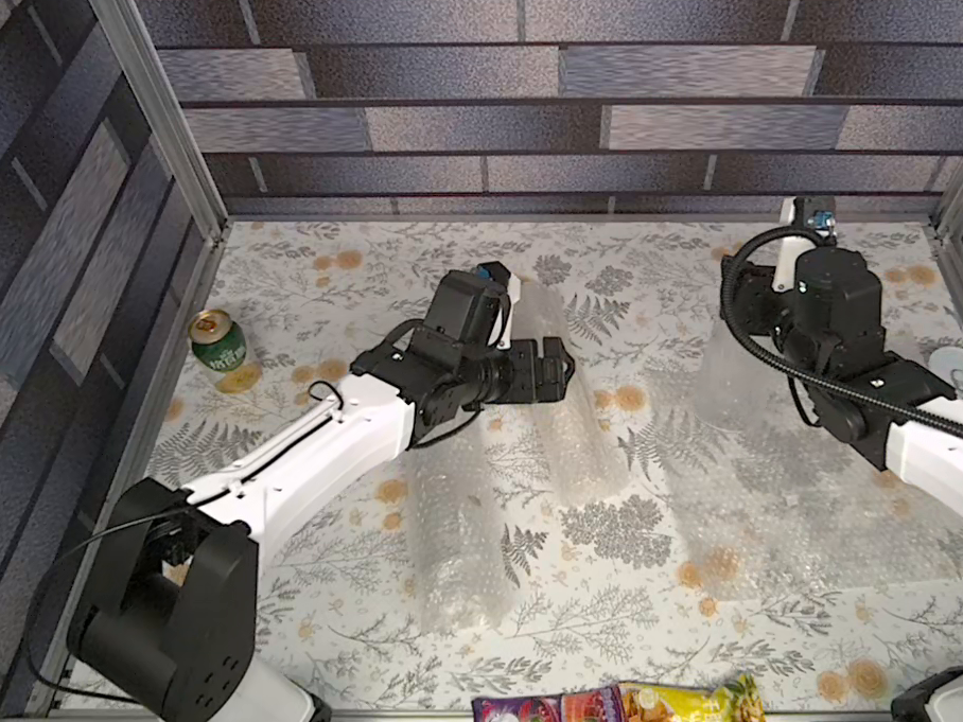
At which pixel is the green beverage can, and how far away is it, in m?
(220, 342), 0.954 m
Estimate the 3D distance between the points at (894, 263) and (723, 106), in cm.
36.4
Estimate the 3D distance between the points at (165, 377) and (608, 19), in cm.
80.2
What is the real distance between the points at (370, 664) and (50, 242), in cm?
58.7
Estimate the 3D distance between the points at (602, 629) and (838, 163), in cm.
78.2
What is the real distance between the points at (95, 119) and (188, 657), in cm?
76.3
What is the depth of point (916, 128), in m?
1.16
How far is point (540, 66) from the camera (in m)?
1.07
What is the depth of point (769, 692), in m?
0.80
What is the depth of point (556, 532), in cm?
90.8
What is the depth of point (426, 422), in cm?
63.8
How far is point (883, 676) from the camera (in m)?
0.81
